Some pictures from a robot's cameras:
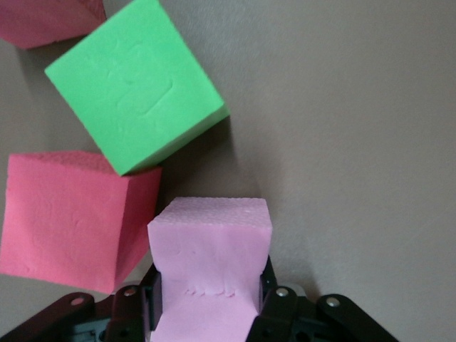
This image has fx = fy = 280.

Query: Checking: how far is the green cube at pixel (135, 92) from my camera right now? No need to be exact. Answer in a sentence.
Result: From the lens, the green cube at pixel (135, 92) is about 13 cm away.
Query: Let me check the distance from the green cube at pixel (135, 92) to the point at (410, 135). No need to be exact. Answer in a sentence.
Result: A straight line from the green cube at pixel (135, 92) to the point at (410, 135) would be 17 cm long.
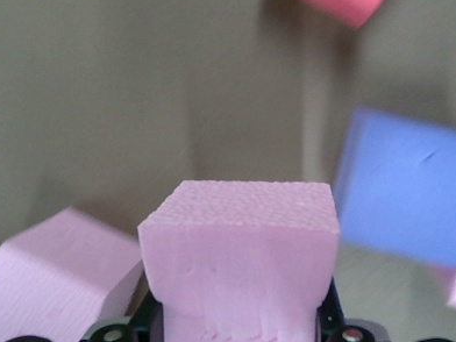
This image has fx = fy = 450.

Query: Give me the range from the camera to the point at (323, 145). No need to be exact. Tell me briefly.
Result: The scene depth at the point at (323, 145) is 26 cm.
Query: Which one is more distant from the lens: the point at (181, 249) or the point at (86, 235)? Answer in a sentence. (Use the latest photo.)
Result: Between the point at (181, 249) and the point at (86, 235), the object deeper in the scene is the point at (86, 235).
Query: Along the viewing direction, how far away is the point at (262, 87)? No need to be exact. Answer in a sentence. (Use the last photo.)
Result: The camera is separated from the point at (262, 87) by 26 cm.
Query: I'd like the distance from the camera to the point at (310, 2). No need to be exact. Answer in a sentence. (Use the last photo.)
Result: In camera coordinates, the point at (310, 2) has a depth of 25 cm.
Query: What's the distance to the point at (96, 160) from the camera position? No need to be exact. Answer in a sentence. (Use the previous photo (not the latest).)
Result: Relative to the camera, the point at (96, 160) sits at a depth of 17 cm.
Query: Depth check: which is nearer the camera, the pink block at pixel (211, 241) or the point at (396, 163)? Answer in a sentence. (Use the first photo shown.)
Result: Depth-wise, of the pink block at pixel (211, 241) and the point at (396, 163), the nearer is the pink block at pixel (211, 241).
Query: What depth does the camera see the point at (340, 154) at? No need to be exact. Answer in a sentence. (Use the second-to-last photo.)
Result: The point at (340, 154) lies at roughly 19 cm from the camera.
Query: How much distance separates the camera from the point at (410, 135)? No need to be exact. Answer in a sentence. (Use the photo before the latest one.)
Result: The camera is separated from the point at (410, 135) by 18 cm.
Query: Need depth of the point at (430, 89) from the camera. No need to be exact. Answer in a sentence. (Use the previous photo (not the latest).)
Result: Judging by eye, the point at (430, 89) is 18 cm from the camera.
